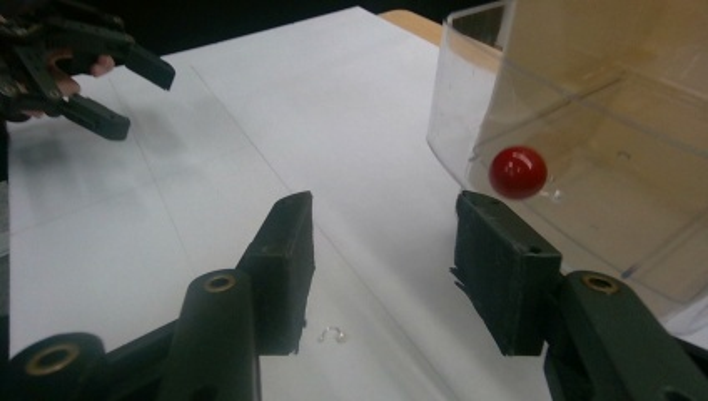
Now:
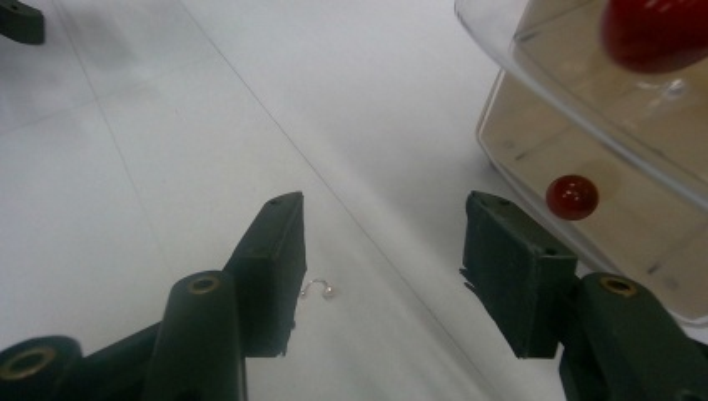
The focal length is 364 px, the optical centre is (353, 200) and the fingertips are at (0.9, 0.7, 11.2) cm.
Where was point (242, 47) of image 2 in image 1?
[270, 139]
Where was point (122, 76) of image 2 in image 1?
[175, 161]
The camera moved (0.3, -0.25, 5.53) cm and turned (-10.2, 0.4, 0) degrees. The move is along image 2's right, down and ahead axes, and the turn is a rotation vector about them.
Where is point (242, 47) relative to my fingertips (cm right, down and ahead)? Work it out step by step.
Same point in image 1: (270, 139)
Lens distortion: small
Corrected for the turn = (270, 139) rotated by (10.2, -0.4, 0) degrees = (263, 69)
Shift in y = 69 - 47 = 22 px
Pixels from centre = 69 - 200 = -131 px
Depth = (focal length · move down - pixels from centre · move ahead) / shift = (364 · (-0.25) - (-131) · 5.53) / 22 = (-91 - (-724.43)) / 22 = 633.43 / 22 = 28.8 cm
Right of the camera = (x - centre x) · depth / focal length = (242 - 353) · 28.8 / 364 = -8.8 cm
Down from the camera = (y - centre y) · depth / focal length = (47 - 200) · 28.8 / 364 = -12.1 cm
From the fingertips = (right, down, depth) - fingertips = (-8.8, -12.1, 28.8) - (0.9, 0.7, 11.2) = (-9.7, -12.8, 17.6) cm
Would closing now pinch that exact spot? no
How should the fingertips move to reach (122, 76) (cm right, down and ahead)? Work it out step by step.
Same point in image 1: (175, 161)
Lens distortion: small
Corrected for the turn = (175, 161) rotated by (10.2, -0.4, 0) degrees = (165, 93)
Shift in x = 165 - 122 = 43 px
Pixels from centre = 165 - 353 = -188 px
Depth = (focal length · move right - pixels from centre · move ahead) / shift = (364 · 0.3 - (-188) · 5.53) / 43 = (109.2 - (-1039.64)) / 43 = 1148.84 / 43 = 26.7 cm
Right of the camera ≈ -17.1 cm
Down from the camera ≈ -9.2 cm
From the fingertips = (right, down, depth) - fingertips = (-17.1, -9.2, 26.7) - (0.9, 0.7, 11.2) = (-18.0, -9.9, 15.5) cm
Would closing now pinch that exact spot? no
